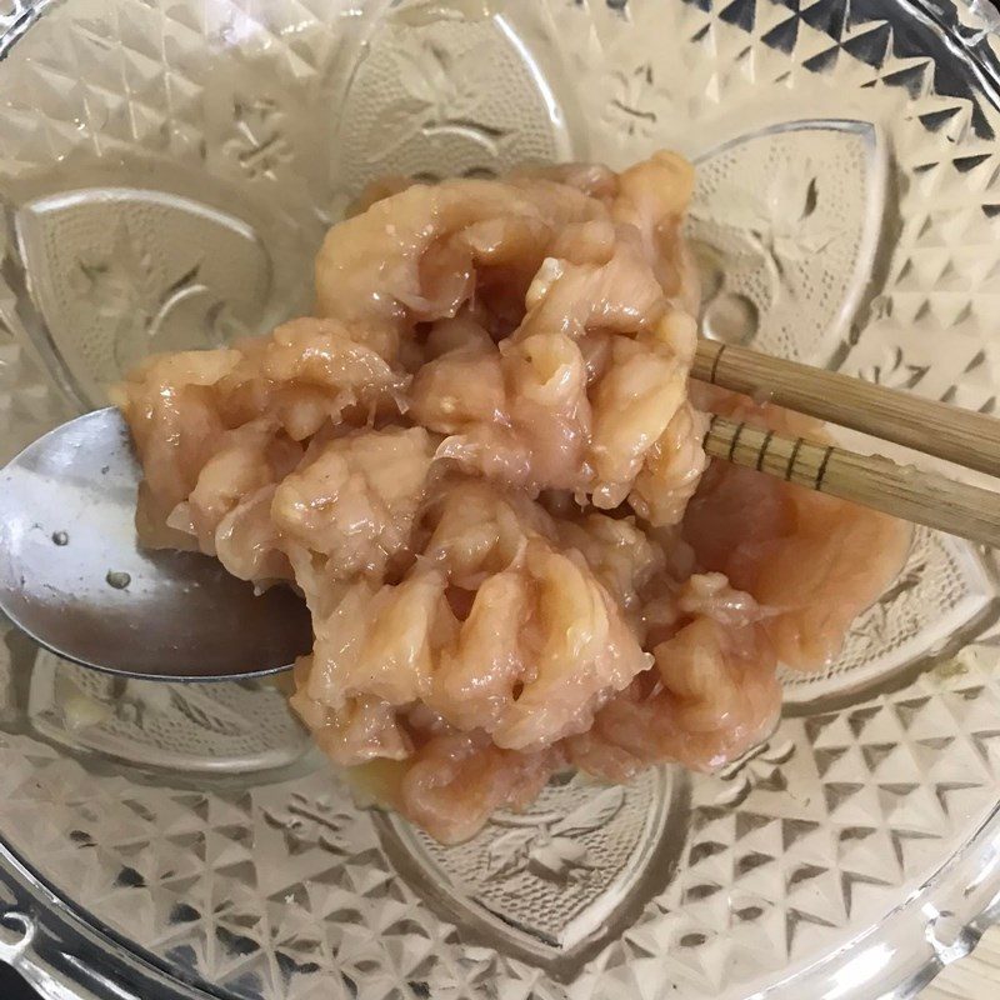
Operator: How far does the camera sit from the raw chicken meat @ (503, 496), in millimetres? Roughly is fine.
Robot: Roughly 233 mm from the viewpoint.
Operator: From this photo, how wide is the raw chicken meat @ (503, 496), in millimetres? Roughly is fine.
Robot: Looks like 119 mm.
